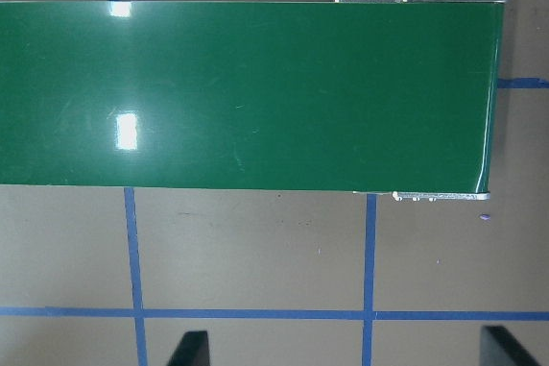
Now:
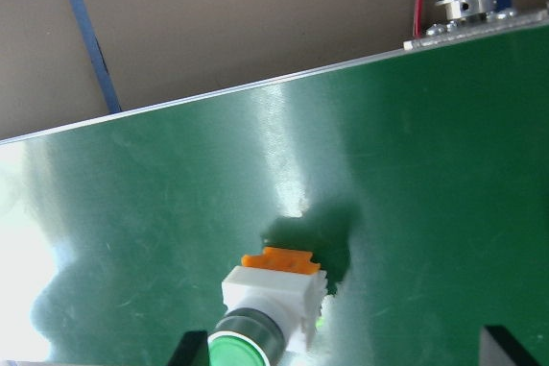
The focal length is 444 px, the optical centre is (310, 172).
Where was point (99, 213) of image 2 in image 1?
[111, 67]
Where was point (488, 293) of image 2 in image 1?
[353, 139]
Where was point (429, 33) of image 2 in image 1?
out of view
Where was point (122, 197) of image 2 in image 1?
[135, 57]
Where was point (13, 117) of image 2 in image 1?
out of view
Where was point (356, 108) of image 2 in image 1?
[305, 26]
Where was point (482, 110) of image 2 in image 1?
[365, 39]
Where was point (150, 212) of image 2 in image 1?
[153, 71]
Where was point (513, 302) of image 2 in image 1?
[364, 145]
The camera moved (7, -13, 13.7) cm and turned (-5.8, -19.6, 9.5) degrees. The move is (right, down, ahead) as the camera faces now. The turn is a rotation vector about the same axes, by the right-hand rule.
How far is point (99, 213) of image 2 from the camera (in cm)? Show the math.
Match in image 1: (111, 67)
Lens distortion: small
Without the rotation = (111, 67) rotated by (5.8, 19.6, -9.5) degrees = (255, 50)
Shift in y = 50 - 213 = -163 px
Pixels from centre = 50 - 172 = -122 px
Depth = (focal length * move down - pixels from centre * move ahead) / shift = (444 * (-13) - (-122) * 13.7) / (-163) = (-5772 - (-1671.4)) / (-163) = -4100.6 / (-163) = 25.2 cm
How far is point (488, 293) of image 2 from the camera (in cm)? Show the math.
Match in image 1: (353, 139)
Lens distortion: small
Without the rotation = (353, 139) rotated by (5.8, 19.6, -9.5) degrees = (508, 67)
Shift in y = 67 - 293 = -226 px
Pixels from centre = 67 - 172 = -105 px
Depth = (focal length * move down - pixels from centre * move ahead) / shift = (444 * (-13) - (-105) * 13.7) / (-226) = (-5772 - (-1438.5)) / (-226) = -4333.5 / (-226) = 19.2 cm
